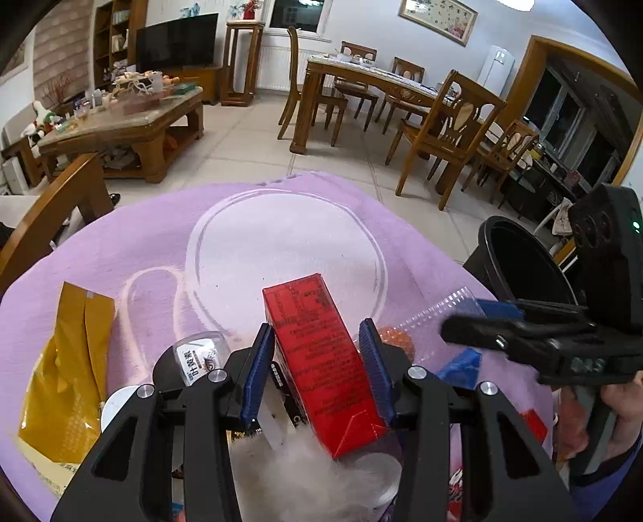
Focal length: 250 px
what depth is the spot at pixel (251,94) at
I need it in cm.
about 234 centimeters
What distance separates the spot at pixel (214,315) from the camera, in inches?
about 6 inches
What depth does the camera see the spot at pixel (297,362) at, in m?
about 0.10 meters
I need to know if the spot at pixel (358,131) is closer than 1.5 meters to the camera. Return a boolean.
false
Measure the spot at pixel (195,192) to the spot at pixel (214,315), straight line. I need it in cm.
about 12 centimeters
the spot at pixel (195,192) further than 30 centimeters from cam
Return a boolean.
false
